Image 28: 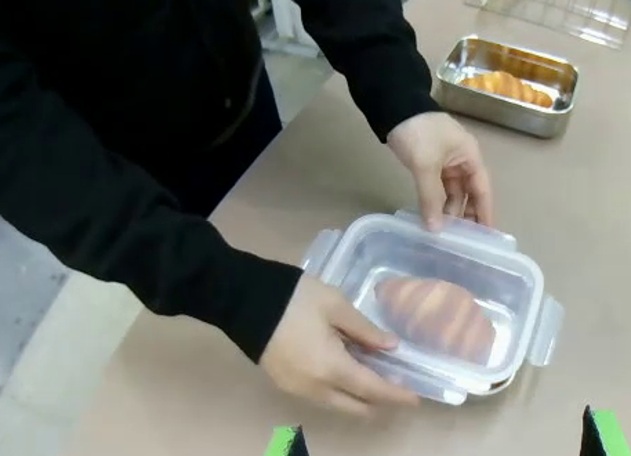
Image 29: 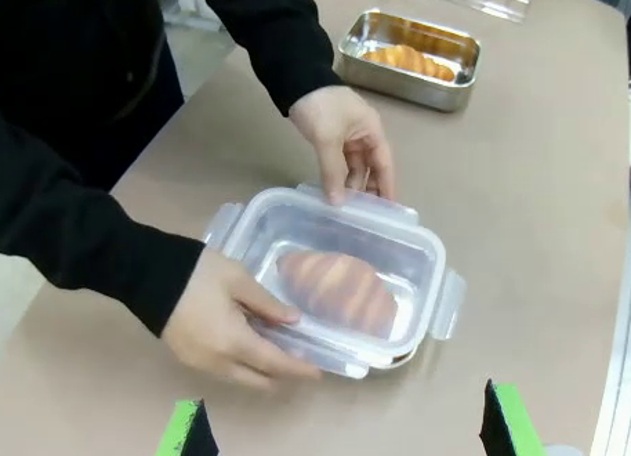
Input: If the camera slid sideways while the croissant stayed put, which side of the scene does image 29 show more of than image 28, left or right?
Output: right
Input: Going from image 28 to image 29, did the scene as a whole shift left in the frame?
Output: yes
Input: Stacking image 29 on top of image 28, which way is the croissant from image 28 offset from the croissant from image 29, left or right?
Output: right
